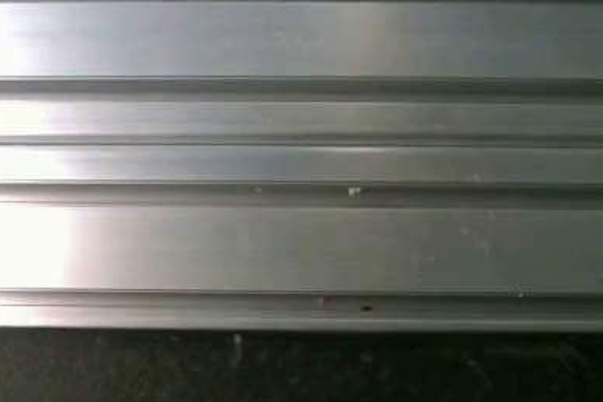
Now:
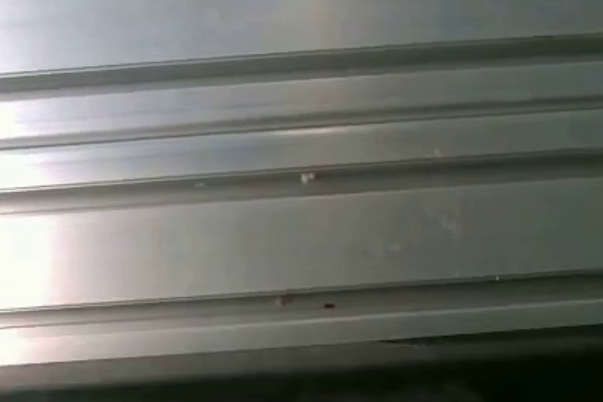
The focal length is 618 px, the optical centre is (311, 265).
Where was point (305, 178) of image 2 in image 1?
[352, 191]
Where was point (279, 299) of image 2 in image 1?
[320, 298]
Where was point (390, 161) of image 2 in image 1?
[430, 182]
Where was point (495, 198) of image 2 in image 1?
[525, 223]
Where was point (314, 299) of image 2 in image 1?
[352, 304]
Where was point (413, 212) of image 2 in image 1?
[449, 230]
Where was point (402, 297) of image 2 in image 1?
[434, 308]
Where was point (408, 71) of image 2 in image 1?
[452, 101]
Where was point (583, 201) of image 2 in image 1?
out of view
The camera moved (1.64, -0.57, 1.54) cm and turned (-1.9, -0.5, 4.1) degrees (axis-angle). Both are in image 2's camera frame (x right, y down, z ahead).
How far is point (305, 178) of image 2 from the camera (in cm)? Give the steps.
In image 1: (352, 191)
Lens distortion: small
With the camera's turn undone = (352, 191) rotated by (1.9, 0.5, -4.1) degrees = (351, 167)
Shift in x = 351 - 305 = 46 px
Pixels from centre = 351 - 311 = 40 px
Depth = (focal length * move right - pixels from centre * move ahead) / shift = (618 * 1.64 - 40 * 1.54) / 46 = (1013.52 - 61.6) / 46 = 951.92 / 46 = 20.7 cm
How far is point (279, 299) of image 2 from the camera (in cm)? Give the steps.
In image 1: (320, 298)
Lens distortion: small
With the camera's turn undone = (320, 298) rotated by (1.9, 0.5, -4.1) degrees = (327, 277)
Shift in x = 327 - 279 = 48 px
Pixels from centre = 327 - 311 = 16 px
Depth = (focal length * move right - pixels from centre * move ahead) / shift = (618 * 1.64 - 16 * 1.54) / 48 = (1013.52 - 24.64) / 48 = 988.88 / 48 = 20.6 cm
